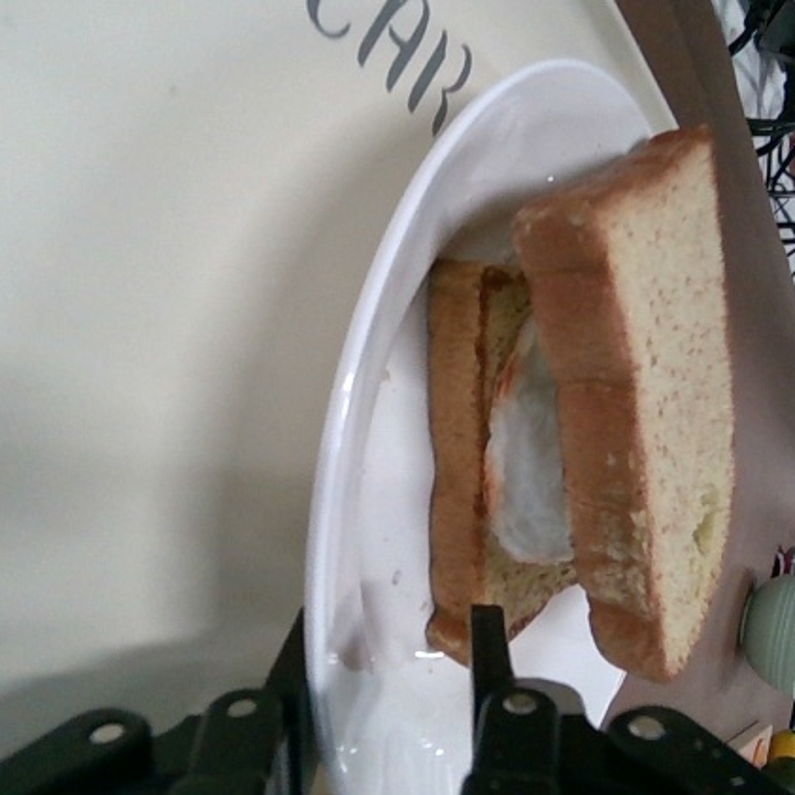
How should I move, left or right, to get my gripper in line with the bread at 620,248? right
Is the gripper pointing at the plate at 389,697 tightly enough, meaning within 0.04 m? yep
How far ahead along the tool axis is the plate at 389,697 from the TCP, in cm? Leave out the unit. 1.1
